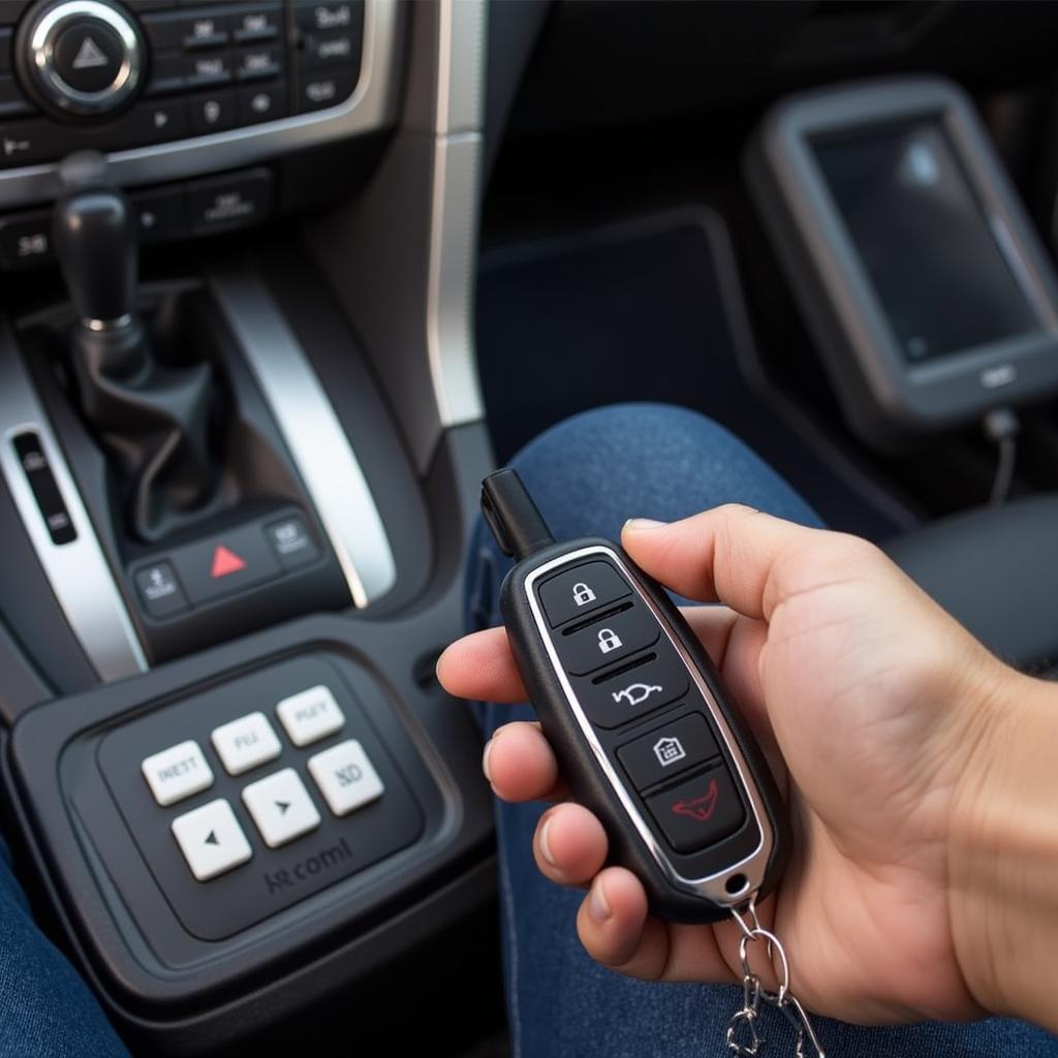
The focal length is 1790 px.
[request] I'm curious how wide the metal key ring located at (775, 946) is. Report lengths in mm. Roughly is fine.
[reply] 11mm.
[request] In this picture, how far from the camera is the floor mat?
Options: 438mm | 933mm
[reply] 933mm
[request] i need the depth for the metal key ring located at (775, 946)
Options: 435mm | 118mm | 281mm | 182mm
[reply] 435mm
